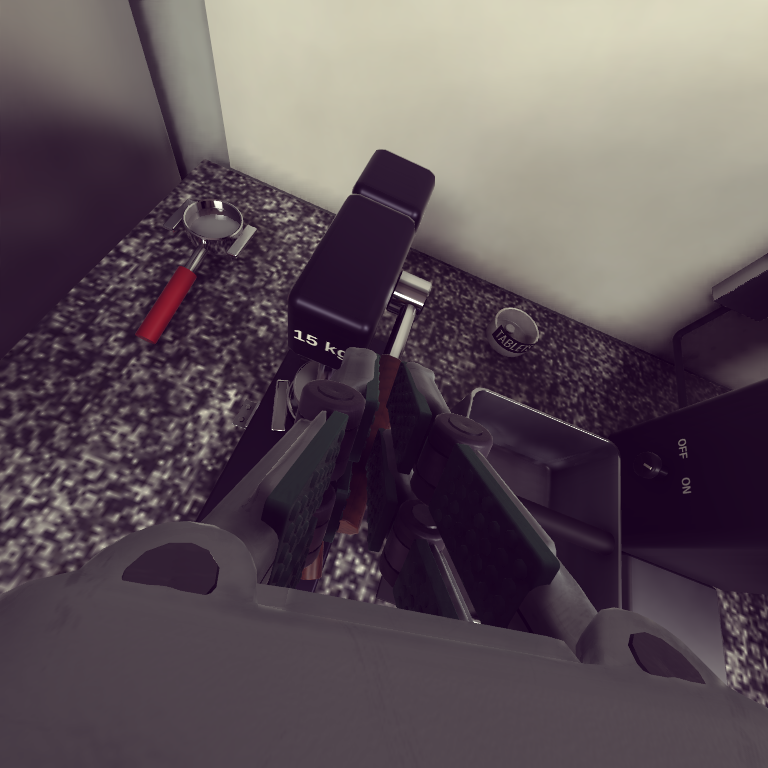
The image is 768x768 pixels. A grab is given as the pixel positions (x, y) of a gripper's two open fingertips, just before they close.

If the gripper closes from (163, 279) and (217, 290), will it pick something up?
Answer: Yes

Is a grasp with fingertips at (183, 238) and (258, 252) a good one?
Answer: Yes

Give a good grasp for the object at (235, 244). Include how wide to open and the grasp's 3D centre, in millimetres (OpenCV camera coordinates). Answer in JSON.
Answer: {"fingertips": [[179, 245], [255, 260]], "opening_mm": 90, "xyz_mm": [-210, -165, 446]}

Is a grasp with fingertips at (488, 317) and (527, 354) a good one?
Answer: Yes

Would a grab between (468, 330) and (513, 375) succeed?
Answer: No

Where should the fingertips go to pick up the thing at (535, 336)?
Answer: [[486, 315], [530, 356]]

